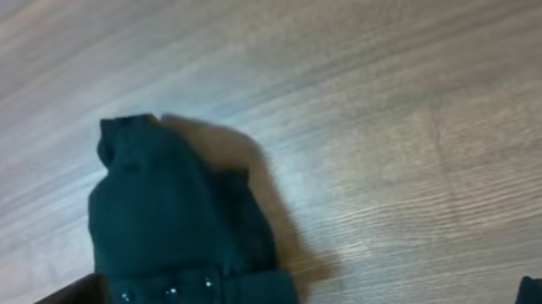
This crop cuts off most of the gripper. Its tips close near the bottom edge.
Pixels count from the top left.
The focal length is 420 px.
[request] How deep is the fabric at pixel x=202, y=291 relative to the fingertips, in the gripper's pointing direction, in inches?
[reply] 6.9 inches ahead.
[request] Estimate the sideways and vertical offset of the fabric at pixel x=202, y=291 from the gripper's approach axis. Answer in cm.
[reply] Move 9.5 centimeters left and 16.8 centimeters down.
